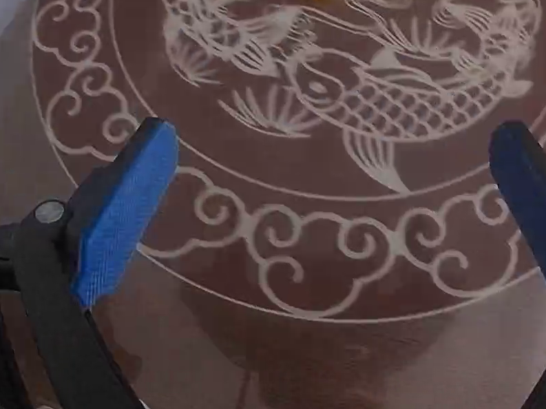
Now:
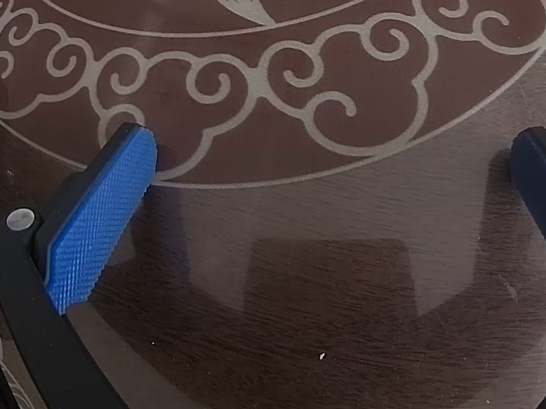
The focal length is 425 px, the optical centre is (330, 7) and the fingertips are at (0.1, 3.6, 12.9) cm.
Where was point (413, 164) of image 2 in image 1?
[507, 302]
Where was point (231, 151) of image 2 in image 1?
[374, 295]
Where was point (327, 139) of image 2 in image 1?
[446, 285]
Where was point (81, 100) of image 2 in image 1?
[239, 249]
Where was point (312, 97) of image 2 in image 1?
[437, 254]
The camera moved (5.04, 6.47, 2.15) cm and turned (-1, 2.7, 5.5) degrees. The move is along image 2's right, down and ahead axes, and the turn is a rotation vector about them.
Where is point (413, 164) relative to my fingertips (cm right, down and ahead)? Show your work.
Match in image 1: (507, 302)
Lens distortion: too large to triangulate
Depth by eye ≈ 11.5 cm
Right of the camera ≈ 2.4 cm
Down from the camera ≈ 4.5 cm
Offset = (right, down, depth) − fingertips = (2.4, 4.5, 11.5) − (0.1, 3.6, 12.9) = (2.3, 0.9, -1.4) cm
Would the fingertips close on that exact spot? maybe
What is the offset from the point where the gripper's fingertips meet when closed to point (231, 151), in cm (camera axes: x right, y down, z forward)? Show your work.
Match in image 1: (374, 295)
Lens distortion: too large to triangulate
Depth by eye ≈ 11.7 cm
Right of the camera ≈ -2.9 cm
Down from the camera ≈ 4.2 cm
Offset = (right, down, depth) − fingertips = (-2.9, 4.2, 11.7) − (0.1, 3.6, 12.9) = (-3.0, 0.6, -1.2) cm
Would the fingertips close on that exact spot? maybe
